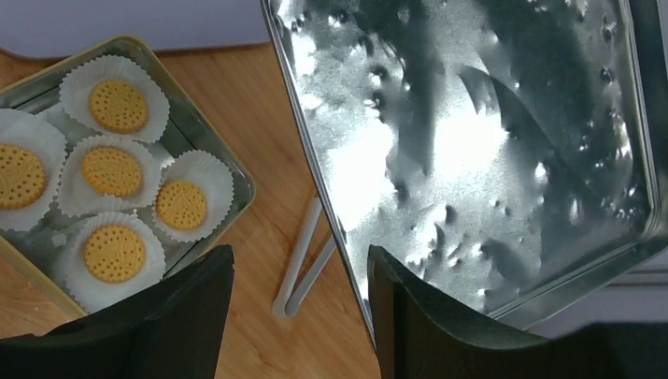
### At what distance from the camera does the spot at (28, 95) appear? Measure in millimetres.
303 mm.

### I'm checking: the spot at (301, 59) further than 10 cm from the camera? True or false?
True.

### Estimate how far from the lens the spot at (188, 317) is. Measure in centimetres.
9 cm.

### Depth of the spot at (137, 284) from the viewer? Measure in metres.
0.33 m.

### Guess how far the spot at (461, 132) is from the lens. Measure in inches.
8 in.

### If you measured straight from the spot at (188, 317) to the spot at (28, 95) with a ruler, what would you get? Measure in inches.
12 in.

